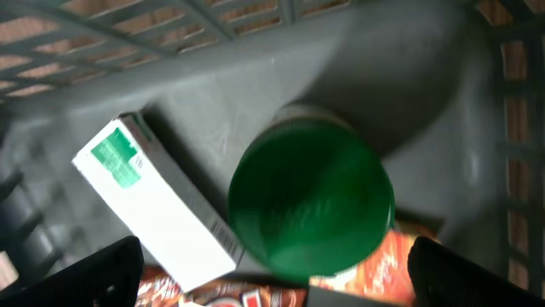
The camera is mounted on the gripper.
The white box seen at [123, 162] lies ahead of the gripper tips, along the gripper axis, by 84 mm.
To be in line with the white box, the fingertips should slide 95 mm left.
